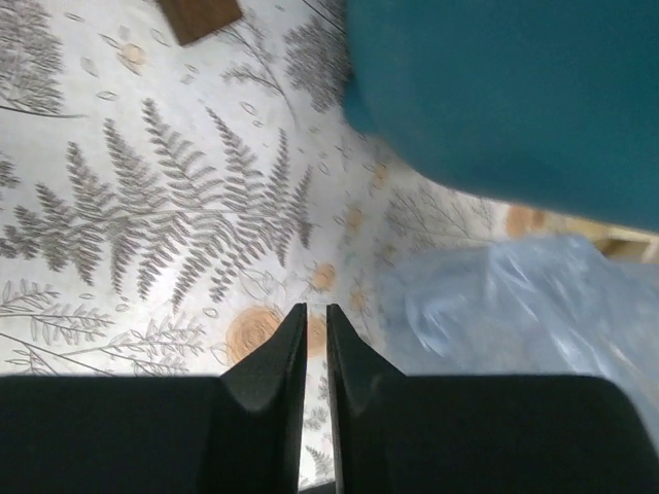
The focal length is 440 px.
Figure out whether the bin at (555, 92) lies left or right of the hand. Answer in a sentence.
Aligning the TCP with the bin at (555, 92) requires a shift to the right.

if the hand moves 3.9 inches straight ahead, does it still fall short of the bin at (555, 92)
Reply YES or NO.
NO

